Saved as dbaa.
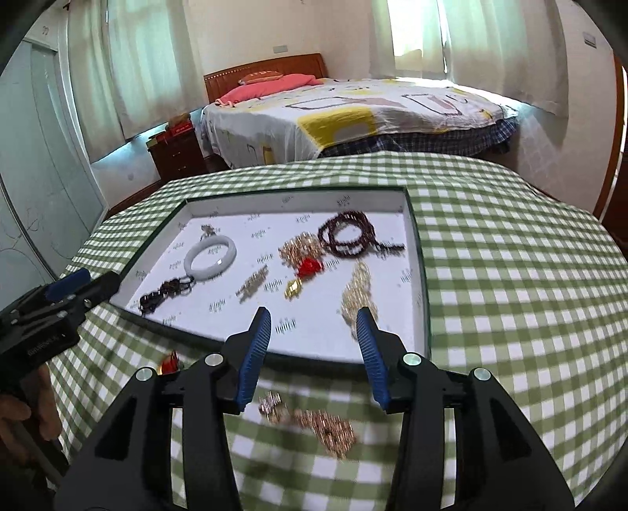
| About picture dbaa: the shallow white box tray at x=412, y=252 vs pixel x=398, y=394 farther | The shallow white box tray at x=412, y=252. |
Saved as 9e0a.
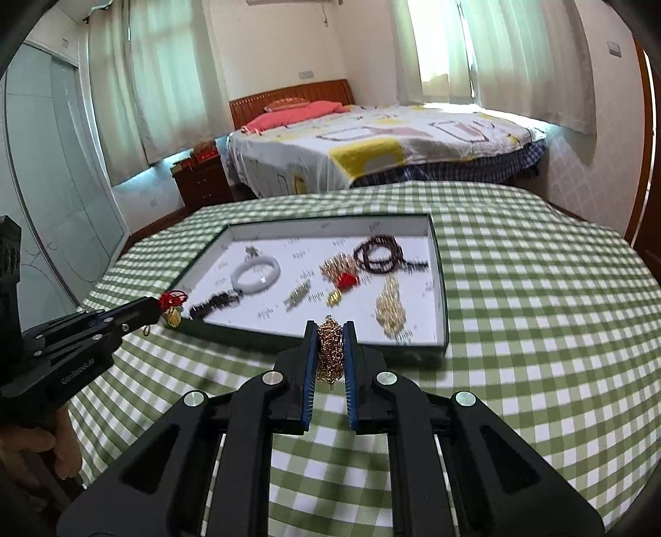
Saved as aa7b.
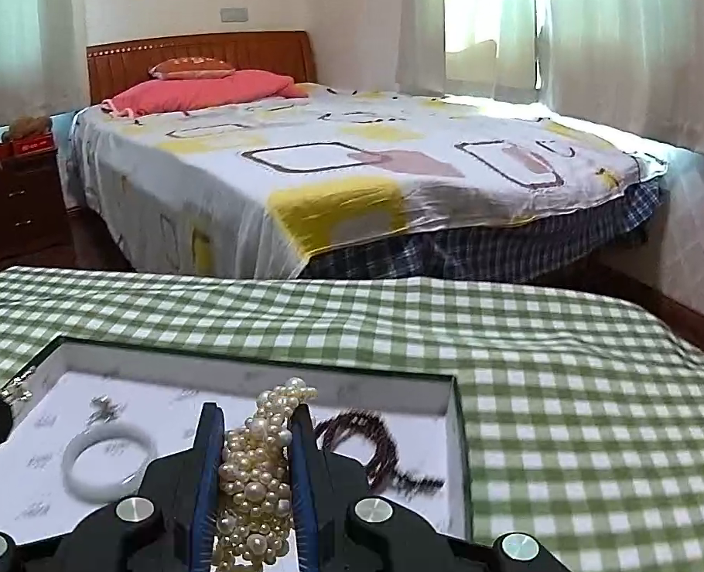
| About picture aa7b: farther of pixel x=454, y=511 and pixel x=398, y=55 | Pixel x=398, y=55. |
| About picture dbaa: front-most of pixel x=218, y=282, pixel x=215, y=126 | Pixel x=218, y=282. |
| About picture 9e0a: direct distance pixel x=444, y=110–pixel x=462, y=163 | 38 inches. |
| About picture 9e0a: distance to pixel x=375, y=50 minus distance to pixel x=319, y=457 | 65 inches. |
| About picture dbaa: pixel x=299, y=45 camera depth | 79 inches. |
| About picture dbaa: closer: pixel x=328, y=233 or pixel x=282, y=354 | Pixel x=282, y=354. |
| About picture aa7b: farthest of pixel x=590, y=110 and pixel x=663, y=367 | Pixel x=590, y=110. |
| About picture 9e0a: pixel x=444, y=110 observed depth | 54 inches. |
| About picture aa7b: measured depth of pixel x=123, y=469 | 11 inches. |
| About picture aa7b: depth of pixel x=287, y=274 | 24 inches. |
